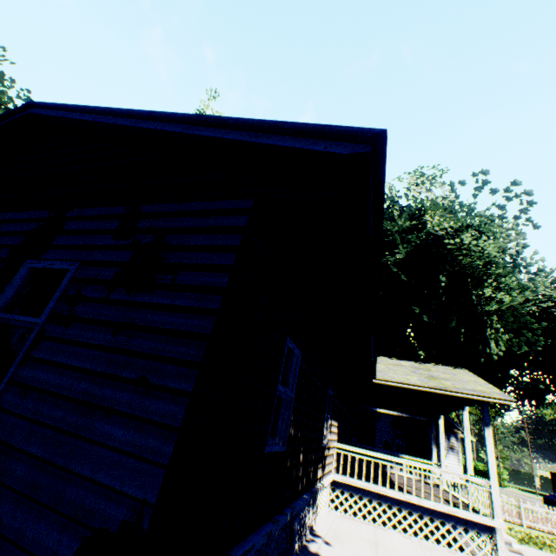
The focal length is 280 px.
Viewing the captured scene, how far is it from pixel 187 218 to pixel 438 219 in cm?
1694

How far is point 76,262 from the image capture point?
339 cm

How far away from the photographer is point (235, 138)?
9.21 feet

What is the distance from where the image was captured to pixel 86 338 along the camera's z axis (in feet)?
9.05

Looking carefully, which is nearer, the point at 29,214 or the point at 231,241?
the point at 231,241

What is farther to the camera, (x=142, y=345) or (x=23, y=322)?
(x=23, y=322)

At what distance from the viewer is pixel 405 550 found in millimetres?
7504

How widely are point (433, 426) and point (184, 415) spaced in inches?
814

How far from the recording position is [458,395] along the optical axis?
375 inches

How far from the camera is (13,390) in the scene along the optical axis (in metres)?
2.70

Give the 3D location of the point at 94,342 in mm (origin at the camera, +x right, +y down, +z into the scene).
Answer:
(-1785, 629, 2701)

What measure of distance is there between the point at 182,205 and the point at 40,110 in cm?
432

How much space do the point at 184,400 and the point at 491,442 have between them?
1121 centimetres

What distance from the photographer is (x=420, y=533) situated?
28.1 feet

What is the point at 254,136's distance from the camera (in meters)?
2.72

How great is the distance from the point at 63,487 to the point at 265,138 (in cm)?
332

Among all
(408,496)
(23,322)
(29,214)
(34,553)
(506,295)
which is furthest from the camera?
(506,295)

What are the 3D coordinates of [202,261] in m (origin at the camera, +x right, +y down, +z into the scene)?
(-0.76, -0.16, 2.82)

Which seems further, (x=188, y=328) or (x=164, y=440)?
(x=188, y=328)

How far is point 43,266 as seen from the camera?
140 inches

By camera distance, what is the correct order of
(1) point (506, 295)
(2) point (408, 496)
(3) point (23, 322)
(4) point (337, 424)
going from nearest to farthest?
(3) point (23, 322) → (2) point (408, 496) → (4) point (337, 424) → (1) point (506, 295)

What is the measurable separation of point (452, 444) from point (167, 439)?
31002mm

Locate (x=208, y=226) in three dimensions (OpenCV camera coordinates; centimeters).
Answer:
(-77, -57, 306)
